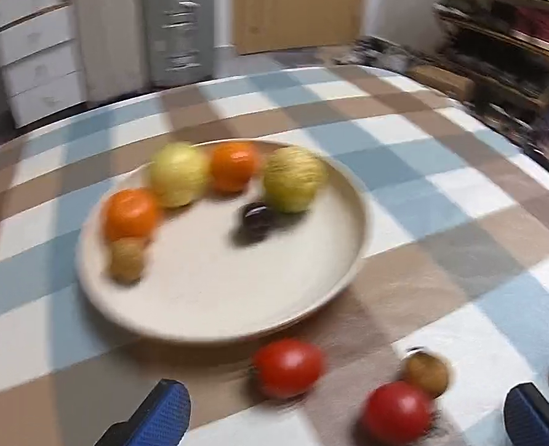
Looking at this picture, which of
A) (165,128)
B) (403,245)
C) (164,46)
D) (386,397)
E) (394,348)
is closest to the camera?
(386,397)

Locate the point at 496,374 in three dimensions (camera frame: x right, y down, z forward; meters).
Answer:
(0.142, 0.097, 0.201)

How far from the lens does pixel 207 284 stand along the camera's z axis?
26.9 centimetres

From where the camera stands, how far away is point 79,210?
13.91 inches

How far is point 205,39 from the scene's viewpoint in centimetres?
178.5

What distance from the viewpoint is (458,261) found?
28.2 cm

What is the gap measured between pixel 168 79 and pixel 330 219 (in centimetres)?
179.8

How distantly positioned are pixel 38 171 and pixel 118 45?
1503 mm

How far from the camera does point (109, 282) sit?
0.259 metres

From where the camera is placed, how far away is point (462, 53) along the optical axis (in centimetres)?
174.9

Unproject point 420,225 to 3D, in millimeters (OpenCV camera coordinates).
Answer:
(127, 0, 317)

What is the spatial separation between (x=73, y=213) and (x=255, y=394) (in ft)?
0.881

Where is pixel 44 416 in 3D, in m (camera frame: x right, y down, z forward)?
(-0.159, 0.116, 0.192)

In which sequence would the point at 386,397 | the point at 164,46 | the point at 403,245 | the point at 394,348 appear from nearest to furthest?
1. the point at 386,397
2. the point at 394,348
3. the point at 403,245
4. the point at 164,46

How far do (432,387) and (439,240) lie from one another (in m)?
0.156

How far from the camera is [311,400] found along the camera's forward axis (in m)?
0.201

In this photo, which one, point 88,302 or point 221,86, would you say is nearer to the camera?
point 88,302

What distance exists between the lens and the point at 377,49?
8.449 ft

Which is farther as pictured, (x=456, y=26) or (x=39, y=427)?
(x=456, y=26)

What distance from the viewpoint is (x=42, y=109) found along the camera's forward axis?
5.267ft

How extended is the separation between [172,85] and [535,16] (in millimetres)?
1793

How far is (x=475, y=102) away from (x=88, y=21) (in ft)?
6.490

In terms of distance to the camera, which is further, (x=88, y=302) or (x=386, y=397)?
(x=88, y=302)
